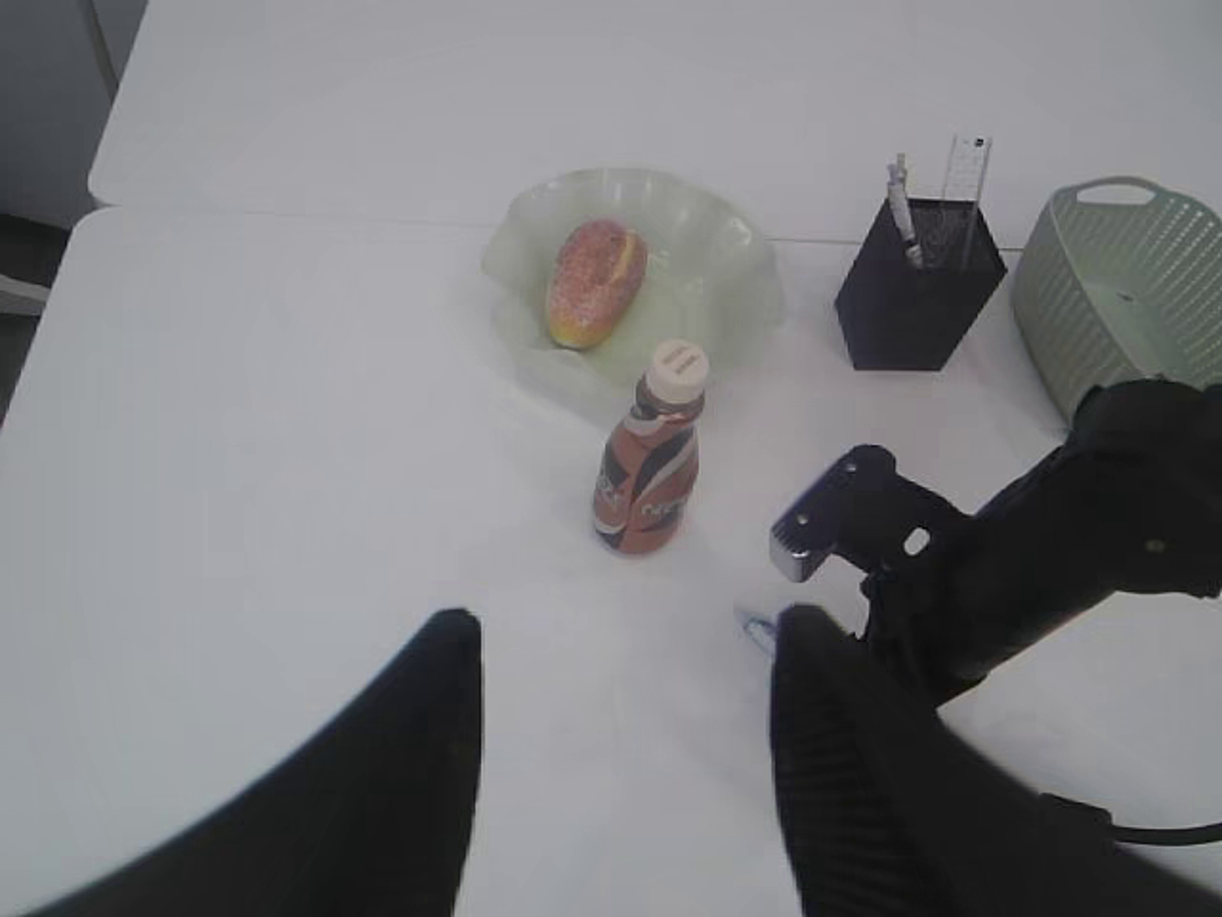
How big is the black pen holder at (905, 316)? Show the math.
Actual span ≈ 13.1 cm
Edge pixels: (879, 370), (960, 203)
Span in pixels = √((960 − 879)² + (370 − 203)²) = 186 px
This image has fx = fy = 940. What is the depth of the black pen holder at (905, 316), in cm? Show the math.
Depth = focal length × actual span ÷ span in pixels = 940 × 13.1 ÷ 186 = 66.2 cm
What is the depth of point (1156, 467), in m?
0.344
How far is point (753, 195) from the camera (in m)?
0.816
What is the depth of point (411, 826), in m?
0.085
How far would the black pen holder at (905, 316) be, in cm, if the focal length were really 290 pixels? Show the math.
Depth = focal length × actual span ÷ span in pixels = 290 × 13.1 ÷ 186 = 20.4 cm
